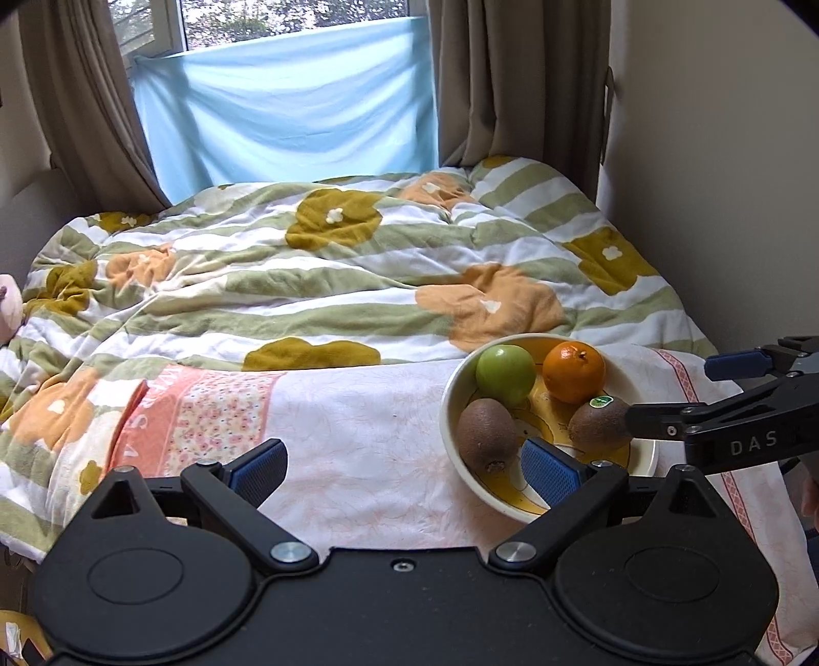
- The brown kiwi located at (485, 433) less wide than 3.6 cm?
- no
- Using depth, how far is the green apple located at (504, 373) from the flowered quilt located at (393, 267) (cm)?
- 53.0 cm
